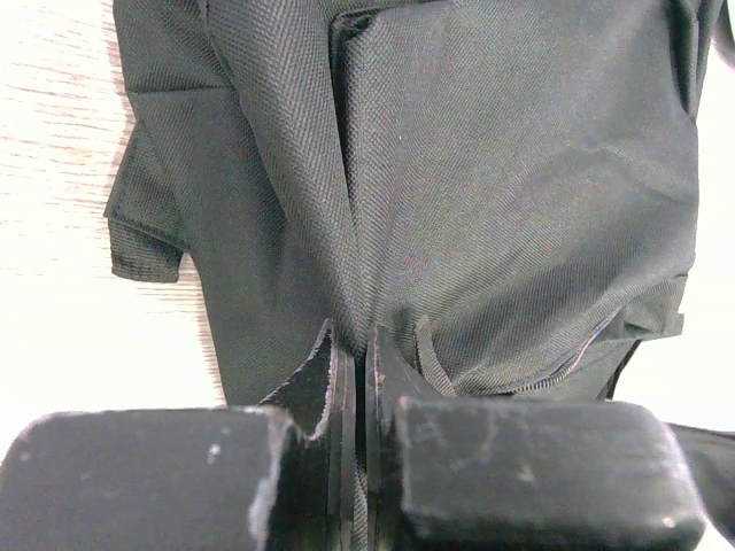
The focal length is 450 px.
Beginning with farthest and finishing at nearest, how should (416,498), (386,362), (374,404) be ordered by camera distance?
1. (386,362)
2. (374,404)
3. (416,498)

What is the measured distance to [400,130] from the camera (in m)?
0.13

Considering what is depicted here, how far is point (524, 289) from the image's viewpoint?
193 millimetres

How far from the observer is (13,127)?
0.16m

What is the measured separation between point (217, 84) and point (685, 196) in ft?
0.82

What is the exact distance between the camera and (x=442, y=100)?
0.496ft

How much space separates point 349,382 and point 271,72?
0.07m

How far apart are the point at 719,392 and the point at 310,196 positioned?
2.359 ft

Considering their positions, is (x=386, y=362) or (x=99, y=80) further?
(x=99, y=80)

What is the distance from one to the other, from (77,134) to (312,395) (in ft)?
0.50

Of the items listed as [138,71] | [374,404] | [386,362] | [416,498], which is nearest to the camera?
[416,498]

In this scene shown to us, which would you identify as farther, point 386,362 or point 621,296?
point 621,296

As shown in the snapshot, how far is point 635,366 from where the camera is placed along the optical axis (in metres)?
0.46

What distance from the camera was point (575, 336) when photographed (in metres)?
0.20

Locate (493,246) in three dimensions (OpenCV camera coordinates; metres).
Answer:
(0.049, -0.013, 0.178)

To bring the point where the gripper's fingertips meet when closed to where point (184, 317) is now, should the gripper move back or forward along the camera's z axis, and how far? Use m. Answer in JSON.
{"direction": "forward", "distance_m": 0.055}

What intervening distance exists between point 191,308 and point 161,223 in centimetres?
4.9

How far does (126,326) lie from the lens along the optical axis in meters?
0.19

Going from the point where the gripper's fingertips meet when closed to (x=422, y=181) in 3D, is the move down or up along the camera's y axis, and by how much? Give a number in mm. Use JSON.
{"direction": "up", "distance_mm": 51}

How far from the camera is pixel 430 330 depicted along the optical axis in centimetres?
16.9

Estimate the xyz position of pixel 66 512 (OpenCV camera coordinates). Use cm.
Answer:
(-2.0, 1.5, 2.9)

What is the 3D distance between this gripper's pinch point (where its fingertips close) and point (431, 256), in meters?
0.04

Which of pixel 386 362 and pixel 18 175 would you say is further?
pixel 18 175

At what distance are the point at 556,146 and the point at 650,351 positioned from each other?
1.251 ft

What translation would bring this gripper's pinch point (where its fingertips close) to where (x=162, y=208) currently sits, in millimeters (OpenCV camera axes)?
(-74, -44, 20)

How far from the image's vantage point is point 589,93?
0.647 ft

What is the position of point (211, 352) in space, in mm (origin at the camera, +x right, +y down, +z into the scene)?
(-75, 36, 214)
